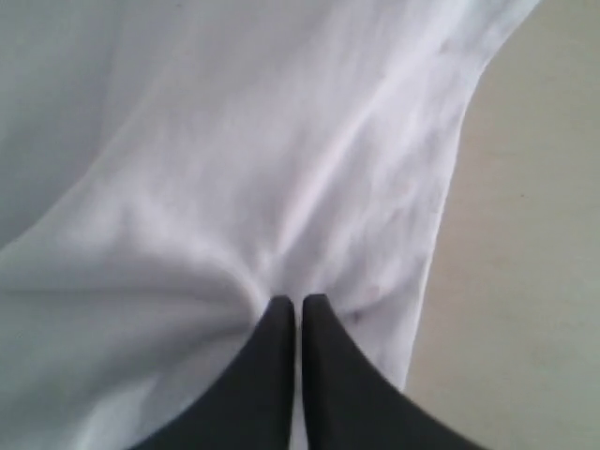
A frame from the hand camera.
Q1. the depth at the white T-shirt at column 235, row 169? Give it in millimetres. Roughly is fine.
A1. 125 millimeters

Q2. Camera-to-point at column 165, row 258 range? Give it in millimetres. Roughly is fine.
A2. 119 millimeters

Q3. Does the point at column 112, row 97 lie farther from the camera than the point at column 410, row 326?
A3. No

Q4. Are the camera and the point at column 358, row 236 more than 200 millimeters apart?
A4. No

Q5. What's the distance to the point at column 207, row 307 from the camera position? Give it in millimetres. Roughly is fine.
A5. 126 millimeters

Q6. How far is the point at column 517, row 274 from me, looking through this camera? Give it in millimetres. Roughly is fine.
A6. 155 millimeters

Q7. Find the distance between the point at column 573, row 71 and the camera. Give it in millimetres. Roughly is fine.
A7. 149 millimeters

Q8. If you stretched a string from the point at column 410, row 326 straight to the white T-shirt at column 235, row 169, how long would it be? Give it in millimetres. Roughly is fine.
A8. 73 millimeters

